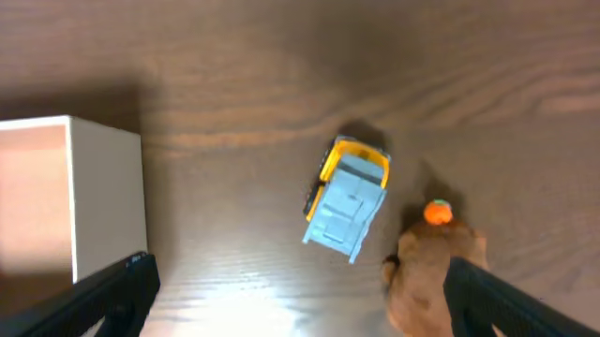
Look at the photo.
Say whether point (512,223) is located less than 0.4 metres from the camera that shot this. (yes/no)
=> yes
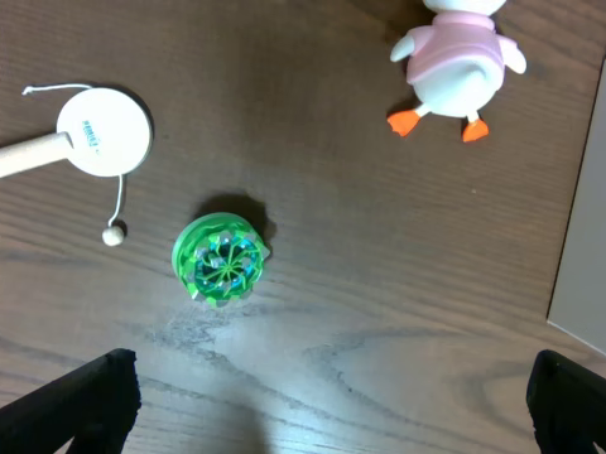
Say whether point (58,115) is located less than 0.6 metres from the camera that shot this. (yes/no)
=> yes
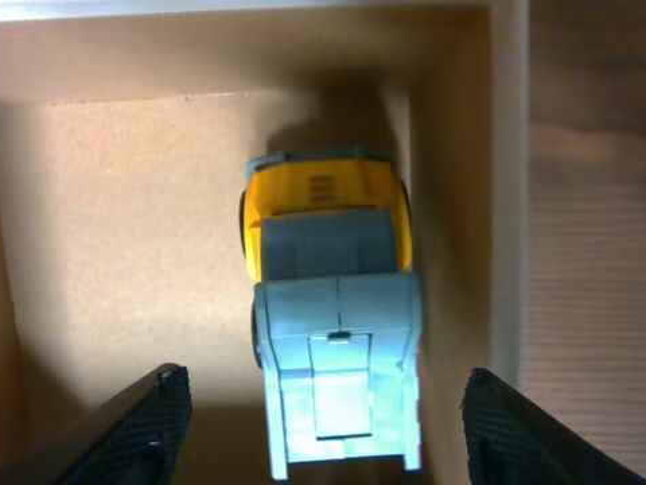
Say whether point (20,303) is located less than 0.1 metres from the camera that shot this. (yes/no)
=> no
